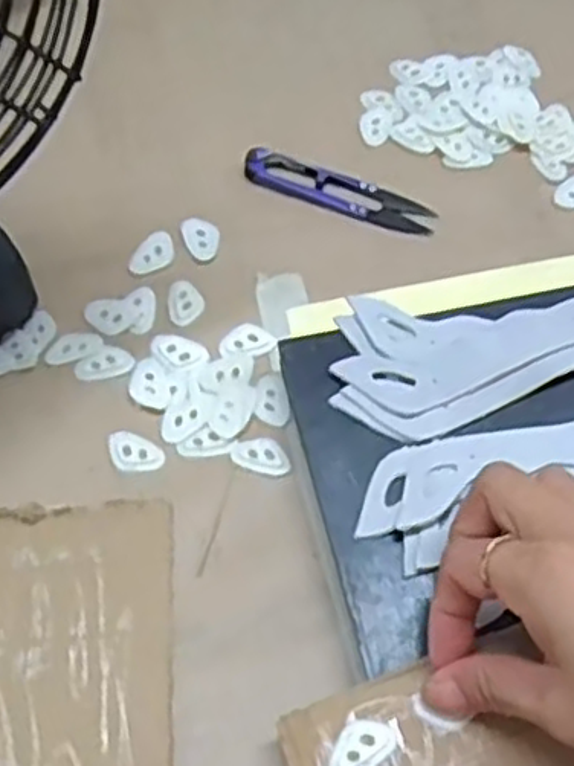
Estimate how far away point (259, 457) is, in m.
0.401
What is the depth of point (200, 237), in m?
0.454
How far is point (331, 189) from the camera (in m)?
0.468
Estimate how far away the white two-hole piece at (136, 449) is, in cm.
40.1
